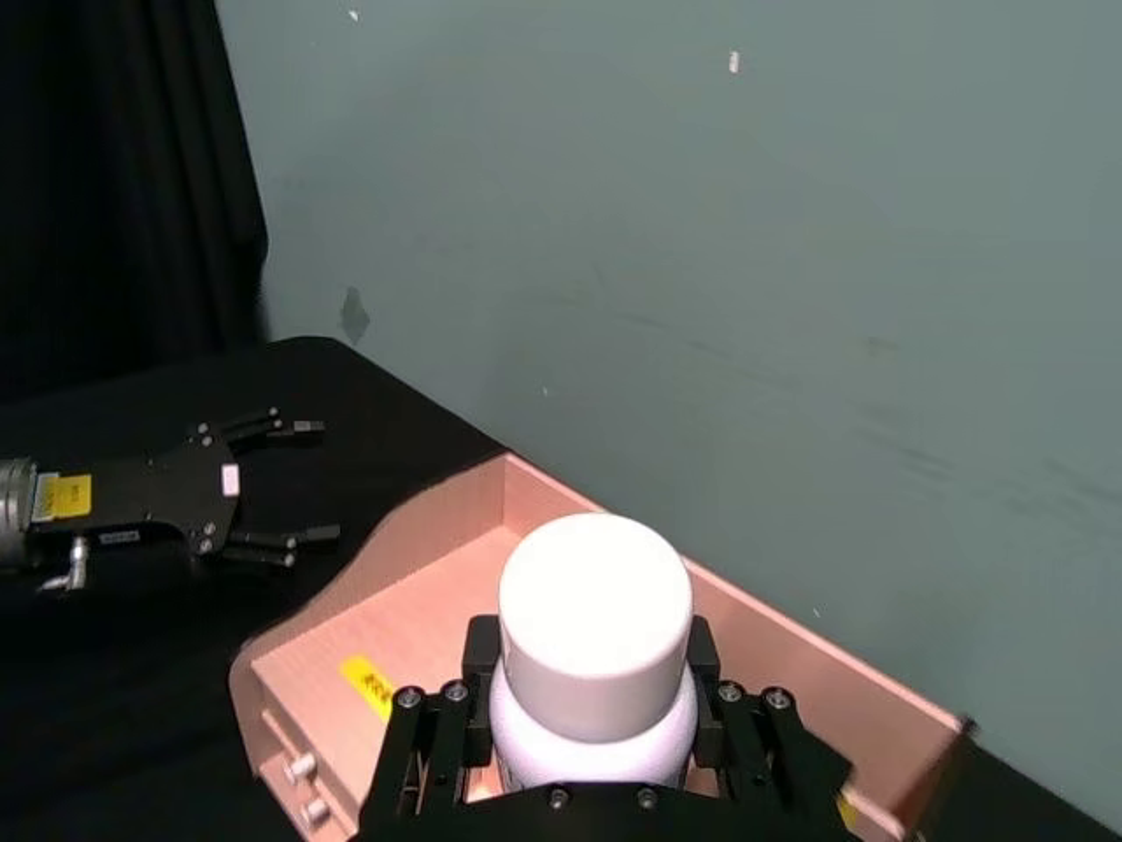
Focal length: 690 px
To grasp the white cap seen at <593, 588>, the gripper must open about 3 centimeters.
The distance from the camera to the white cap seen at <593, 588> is 12 centimeters.
